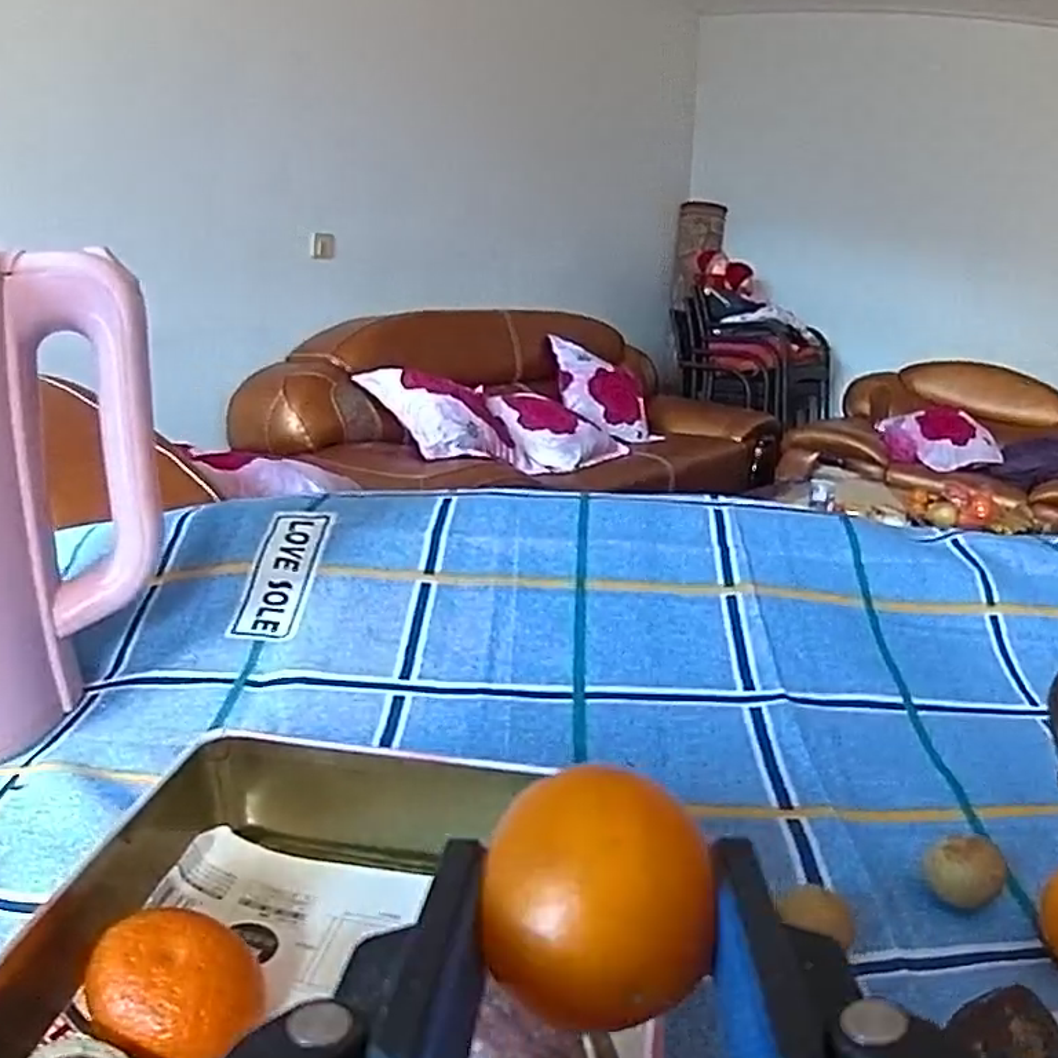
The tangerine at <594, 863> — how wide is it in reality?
30 mm
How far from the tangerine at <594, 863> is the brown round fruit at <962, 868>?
198 mm
